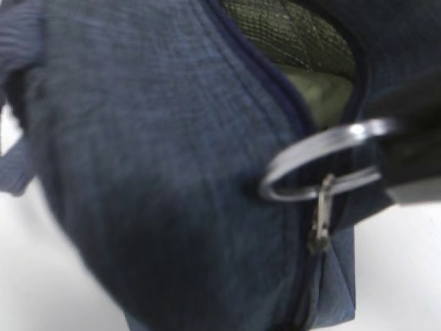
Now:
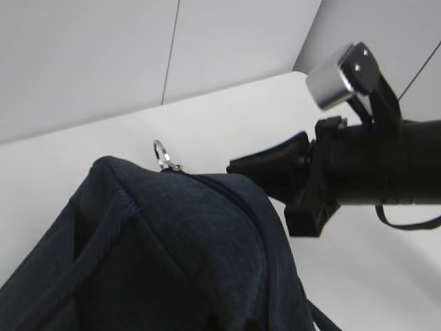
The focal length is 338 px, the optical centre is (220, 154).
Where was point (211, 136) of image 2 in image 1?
out of view
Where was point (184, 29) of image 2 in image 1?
out of view
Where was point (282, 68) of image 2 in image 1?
out of view
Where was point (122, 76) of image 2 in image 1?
out of view
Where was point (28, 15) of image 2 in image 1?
out of view
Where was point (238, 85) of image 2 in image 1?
out of view
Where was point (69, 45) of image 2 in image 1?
out of view
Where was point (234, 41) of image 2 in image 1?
out of view
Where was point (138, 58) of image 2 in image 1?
out of view
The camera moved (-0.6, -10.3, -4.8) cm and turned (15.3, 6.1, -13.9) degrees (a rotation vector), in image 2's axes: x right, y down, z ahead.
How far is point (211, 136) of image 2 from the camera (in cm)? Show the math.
Same point in image 1: out of view, so can't triangulate
Depth ~ 56.8 cm
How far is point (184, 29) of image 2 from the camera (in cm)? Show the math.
Same point in image 1: out of view, so can't triangulate
Depth ~ 53.4 cm
